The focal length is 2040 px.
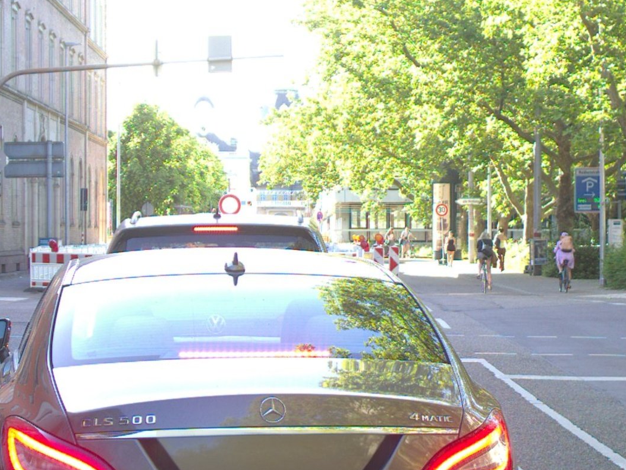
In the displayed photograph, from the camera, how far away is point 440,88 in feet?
245

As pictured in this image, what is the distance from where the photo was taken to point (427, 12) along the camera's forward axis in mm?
72248

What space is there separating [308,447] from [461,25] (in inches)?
2421

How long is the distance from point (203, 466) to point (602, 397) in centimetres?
1338

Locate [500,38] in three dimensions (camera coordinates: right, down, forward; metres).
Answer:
(6.06, -6.31, 65.89)

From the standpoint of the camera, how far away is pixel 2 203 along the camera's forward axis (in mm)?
59776

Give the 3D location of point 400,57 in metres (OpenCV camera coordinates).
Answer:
(3.13, -6.26, 72.26)

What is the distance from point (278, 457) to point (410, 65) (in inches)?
2693

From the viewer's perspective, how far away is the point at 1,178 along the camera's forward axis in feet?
191

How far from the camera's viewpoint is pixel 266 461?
6.19 meters

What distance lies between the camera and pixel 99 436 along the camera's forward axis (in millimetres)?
6145

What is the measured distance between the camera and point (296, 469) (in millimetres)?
6170

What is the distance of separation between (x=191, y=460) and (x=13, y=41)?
2199 inches

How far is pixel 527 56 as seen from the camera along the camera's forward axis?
6644 cm

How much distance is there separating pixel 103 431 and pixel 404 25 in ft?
224

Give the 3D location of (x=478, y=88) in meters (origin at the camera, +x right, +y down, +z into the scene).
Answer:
(5.55, -4.89, 68.59)

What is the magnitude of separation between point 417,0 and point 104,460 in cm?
6634

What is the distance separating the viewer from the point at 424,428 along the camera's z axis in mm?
6241
